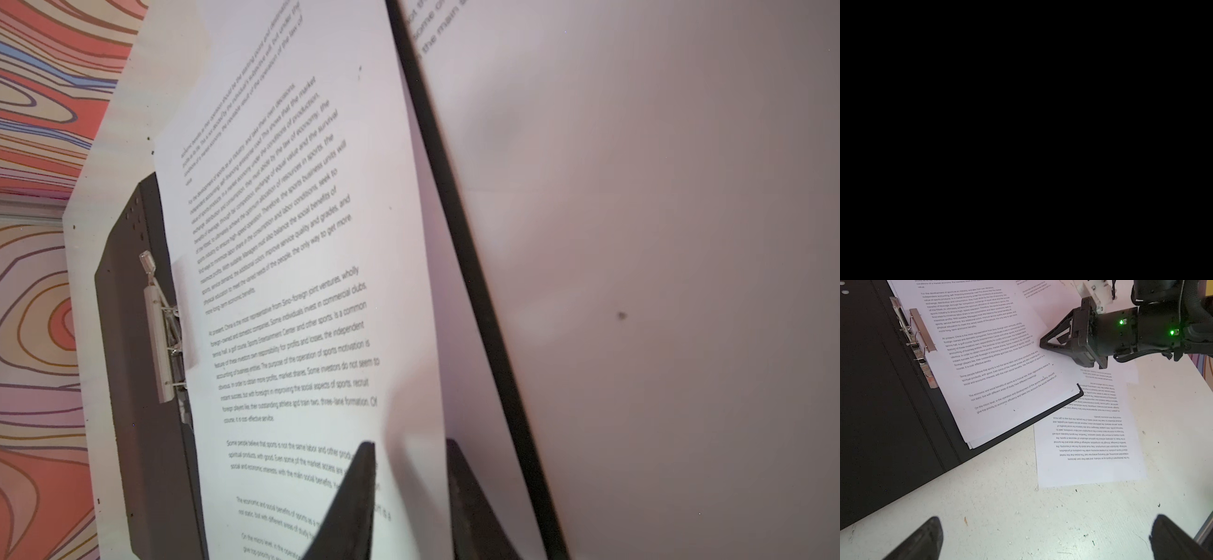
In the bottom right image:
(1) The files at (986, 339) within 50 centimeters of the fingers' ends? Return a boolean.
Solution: True
